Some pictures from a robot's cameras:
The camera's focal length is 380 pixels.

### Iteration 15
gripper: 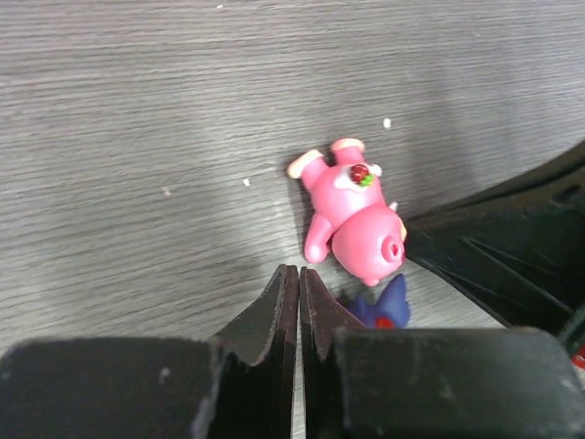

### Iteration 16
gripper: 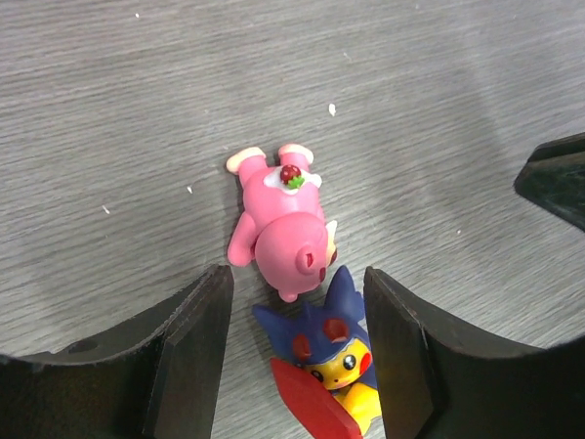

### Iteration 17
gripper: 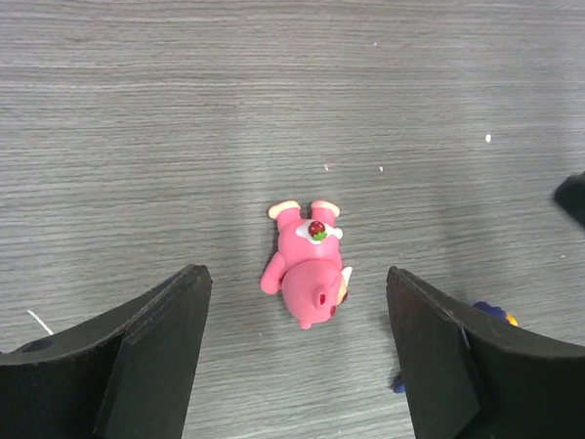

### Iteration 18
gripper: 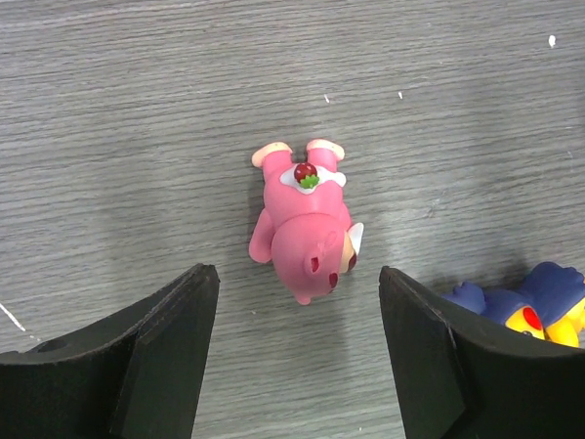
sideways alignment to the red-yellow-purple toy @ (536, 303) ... Right: 0.097m
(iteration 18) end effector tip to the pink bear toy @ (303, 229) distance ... 0.020m
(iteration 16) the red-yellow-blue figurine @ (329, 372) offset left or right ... Right: 0.013m
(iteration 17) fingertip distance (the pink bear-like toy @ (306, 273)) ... 0.040m
